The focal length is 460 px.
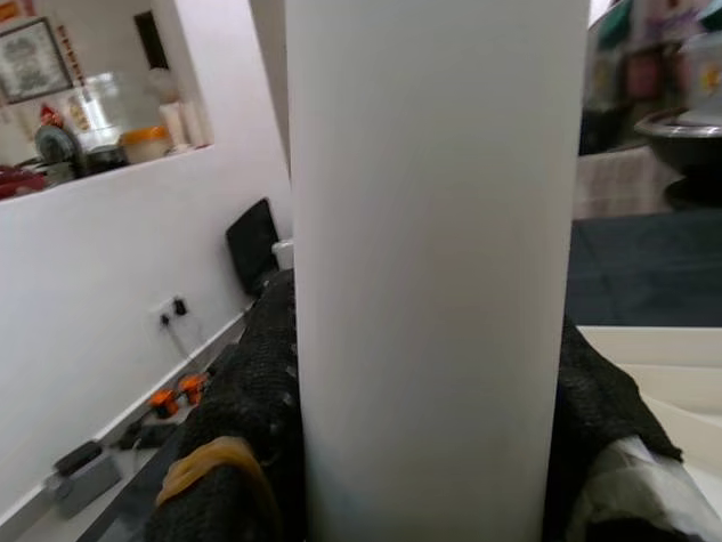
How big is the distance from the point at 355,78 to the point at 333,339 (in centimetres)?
3.4

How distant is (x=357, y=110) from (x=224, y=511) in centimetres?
5.4

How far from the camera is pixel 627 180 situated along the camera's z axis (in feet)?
3.300

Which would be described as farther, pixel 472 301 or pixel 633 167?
pixel 633 167

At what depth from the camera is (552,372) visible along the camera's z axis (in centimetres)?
6.1

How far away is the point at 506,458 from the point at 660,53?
3.867 ft

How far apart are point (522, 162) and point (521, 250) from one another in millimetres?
12

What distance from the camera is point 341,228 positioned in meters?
0.060

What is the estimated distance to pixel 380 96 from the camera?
0.058 metres

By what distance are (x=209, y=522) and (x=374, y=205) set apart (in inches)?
1.81

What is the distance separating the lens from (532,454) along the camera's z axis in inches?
2.32

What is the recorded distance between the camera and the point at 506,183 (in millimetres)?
60

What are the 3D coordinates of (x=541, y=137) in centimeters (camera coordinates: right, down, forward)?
(2.4, -1.8, 6.1)

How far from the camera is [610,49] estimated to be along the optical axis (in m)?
0.966

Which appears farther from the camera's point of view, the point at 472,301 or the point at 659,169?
the point at 659,169

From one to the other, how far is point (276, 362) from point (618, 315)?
0.433m

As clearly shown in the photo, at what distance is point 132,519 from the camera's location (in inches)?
12.19

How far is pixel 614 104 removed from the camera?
100.4 cm

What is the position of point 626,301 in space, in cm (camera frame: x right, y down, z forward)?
(25.4, 2.9, 43.7)

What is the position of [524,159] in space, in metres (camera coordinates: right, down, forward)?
(0.022, -0.015, 0.060)

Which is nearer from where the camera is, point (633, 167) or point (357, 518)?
point (357, 518)
